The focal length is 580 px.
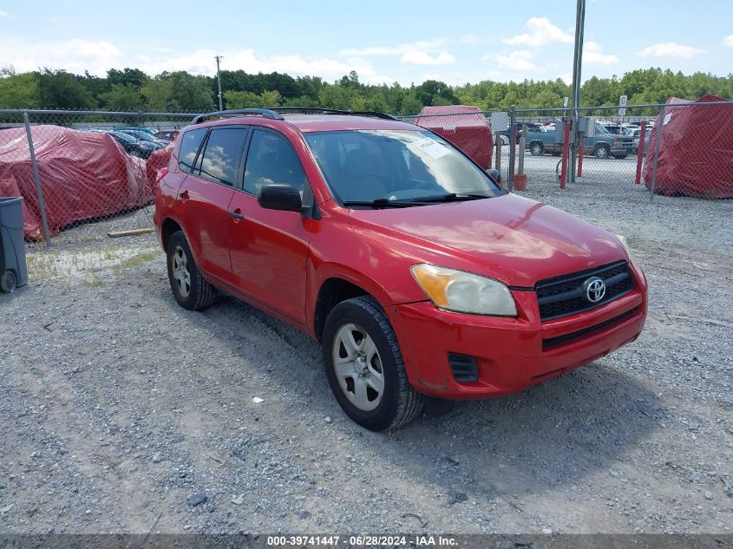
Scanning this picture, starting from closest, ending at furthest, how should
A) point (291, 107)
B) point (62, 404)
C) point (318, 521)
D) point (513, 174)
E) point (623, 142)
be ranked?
point (318, 521) < point (62, 404) < point (291, 107) < point (513, 174) < point (623, 142)

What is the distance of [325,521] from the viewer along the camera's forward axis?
269 centimetres

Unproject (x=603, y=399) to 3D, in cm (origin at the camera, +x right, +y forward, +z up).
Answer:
(154, 374, -81)

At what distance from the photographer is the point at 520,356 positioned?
282 cm

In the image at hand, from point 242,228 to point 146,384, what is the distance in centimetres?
131

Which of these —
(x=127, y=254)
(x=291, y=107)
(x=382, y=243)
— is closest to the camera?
(x=382, y=243)

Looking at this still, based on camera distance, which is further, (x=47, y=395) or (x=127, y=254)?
(x=127, y=254)

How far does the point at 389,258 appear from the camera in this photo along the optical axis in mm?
3109

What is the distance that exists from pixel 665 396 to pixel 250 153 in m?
3.42

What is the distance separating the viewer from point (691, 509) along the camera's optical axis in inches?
106

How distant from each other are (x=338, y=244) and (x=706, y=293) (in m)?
4.33

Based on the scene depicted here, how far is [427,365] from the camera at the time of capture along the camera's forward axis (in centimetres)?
293

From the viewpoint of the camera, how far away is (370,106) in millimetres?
77750

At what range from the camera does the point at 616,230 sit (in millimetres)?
9047

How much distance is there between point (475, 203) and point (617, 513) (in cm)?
201

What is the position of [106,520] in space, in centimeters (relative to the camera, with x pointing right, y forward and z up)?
(-123, 271, -116)

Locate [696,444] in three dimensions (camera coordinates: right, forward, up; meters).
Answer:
(1.85, 3.22, -0.95)

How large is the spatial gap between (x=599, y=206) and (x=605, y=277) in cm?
897

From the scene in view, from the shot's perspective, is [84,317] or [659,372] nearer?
[659,372]

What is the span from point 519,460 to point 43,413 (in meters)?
2.98

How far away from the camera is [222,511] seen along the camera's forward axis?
2.77 metres

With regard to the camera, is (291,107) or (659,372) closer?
(659,372)

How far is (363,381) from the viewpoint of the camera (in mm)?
3346
